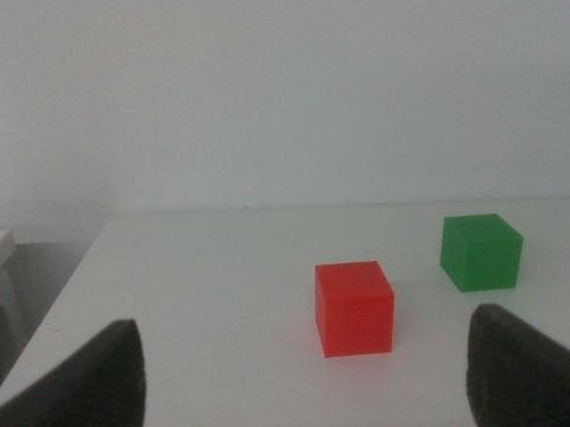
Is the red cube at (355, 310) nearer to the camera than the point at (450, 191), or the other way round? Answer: The red cube at (355, 310) is the nearer one.
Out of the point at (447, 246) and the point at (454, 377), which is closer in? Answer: It looks like the point at (454, 377) is nearer.
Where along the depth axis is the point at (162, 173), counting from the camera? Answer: Looks like 0.645 m.
